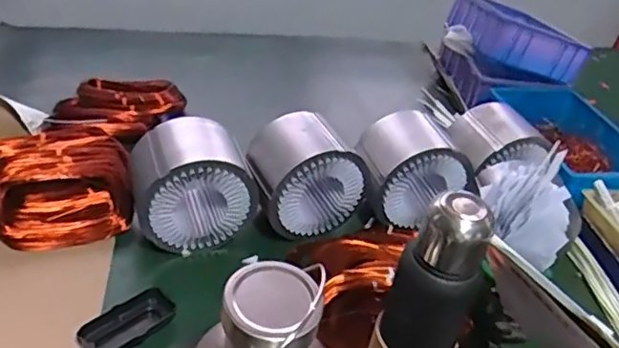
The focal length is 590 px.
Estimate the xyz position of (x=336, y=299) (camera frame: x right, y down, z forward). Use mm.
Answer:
(34, 158, 744)

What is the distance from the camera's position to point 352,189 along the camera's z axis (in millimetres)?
862

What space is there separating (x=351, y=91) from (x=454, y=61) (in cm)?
25.1

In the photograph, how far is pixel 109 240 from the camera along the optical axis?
32.27 inches

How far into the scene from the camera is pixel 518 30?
1.205m

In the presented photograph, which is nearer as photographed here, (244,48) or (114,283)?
(114,283)

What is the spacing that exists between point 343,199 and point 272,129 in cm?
14.5

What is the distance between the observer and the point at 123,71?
1295 millimetres

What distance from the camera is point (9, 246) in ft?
2.571

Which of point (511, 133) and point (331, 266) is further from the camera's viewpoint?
point (511, 133)

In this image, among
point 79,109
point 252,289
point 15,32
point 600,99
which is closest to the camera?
point 252,289

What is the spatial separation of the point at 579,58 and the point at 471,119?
0.409 m

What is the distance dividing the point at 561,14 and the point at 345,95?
1.055 meters

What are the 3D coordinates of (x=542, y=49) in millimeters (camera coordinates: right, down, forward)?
(476, -255, 1207)

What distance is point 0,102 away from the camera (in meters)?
0.980

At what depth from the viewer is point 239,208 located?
0.813m

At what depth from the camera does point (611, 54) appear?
5.607 ft

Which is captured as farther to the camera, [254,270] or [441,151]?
[441,151]

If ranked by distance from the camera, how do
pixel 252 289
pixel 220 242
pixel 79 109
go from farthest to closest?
pixel 79 109
pixel 220 242
pixel 252 289

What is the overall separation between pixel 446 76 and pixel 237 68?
1.643ft

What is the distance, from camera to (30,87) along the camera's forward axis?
1164 mm

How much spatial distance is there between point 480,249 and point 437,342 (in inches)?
4.69

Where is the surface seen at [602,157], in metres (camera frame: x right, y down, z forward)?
(0.535, -0.031, 1.077)
